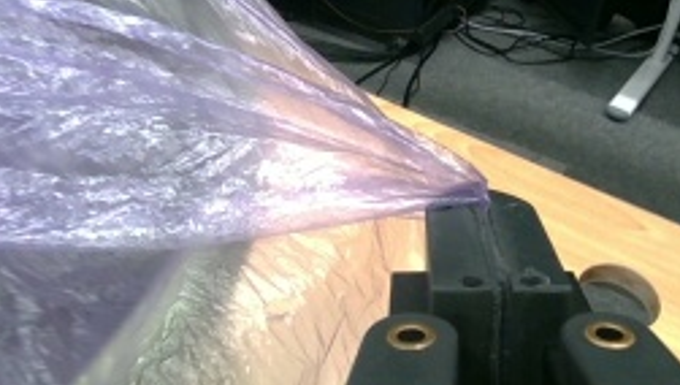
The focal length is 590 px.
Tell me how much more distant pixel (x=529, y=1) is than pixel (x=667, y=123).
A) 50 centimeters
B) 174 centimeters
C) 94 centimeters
A
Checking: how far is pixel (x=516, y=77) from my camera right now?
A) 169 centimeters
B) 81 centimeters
A
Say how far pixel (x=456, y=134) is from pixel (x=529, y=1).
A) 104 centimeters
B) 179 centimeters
B
